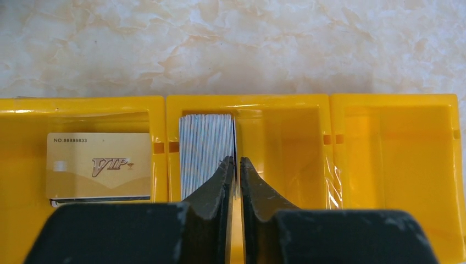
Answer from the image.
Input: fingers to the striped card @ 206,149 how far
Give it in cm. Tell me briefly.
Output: I estimate 2.2 cm.
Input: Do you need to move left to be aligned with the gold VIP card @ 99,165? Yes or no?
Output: Yes.
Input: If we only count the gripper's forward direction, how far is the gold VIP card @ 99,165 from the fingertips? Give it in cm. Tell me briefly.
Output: Close to 2.5 cm.
